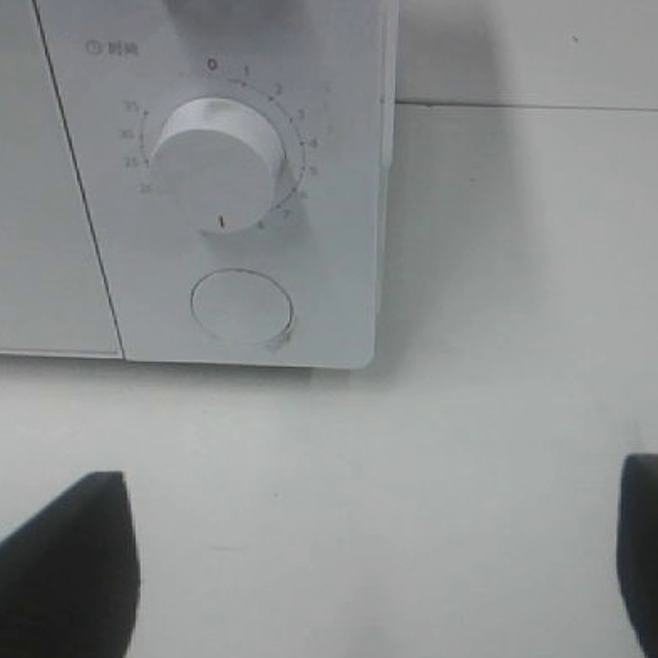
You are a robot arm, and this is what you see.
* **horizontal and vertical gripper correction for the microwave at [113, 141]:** 2.8 in left, 1.1 in up
